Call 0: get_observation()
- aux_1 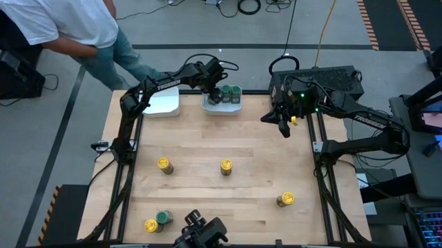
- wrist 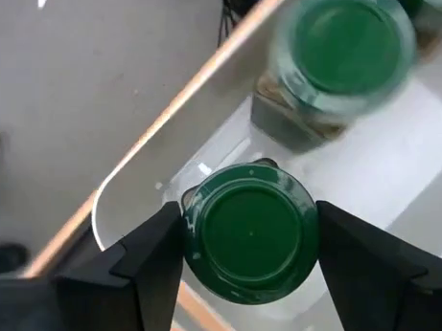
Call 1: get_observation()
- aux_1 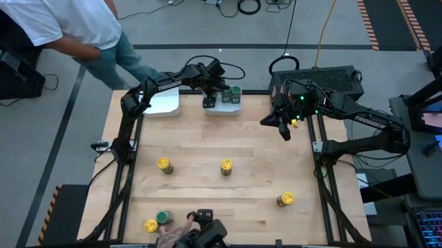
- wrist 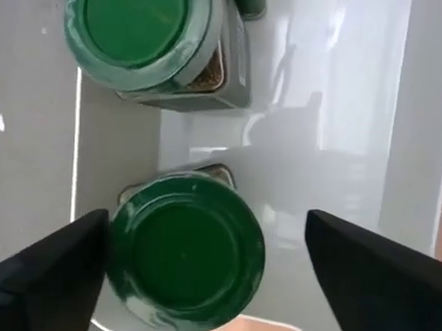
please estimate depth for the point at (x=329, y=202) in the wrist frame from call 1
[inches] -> 7.5 inches
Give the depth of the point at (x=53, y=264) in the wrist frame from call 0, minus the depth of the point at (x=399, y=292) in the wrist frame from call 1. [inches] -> 4.7 inches
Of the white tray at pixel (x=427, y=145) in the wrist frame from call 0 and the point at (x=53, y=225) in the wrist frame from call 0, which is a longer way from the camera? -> the point at (x=53, y=225) in the wrist frame from call 0
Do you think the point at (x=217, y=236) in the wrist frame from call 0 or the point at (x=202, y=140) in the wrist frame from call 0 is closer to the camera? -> the point at (x=217, y=236) in the wrist frame from call 0
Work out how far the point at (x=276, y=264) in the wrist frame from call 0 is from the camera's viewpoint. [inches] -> 3.6 inches
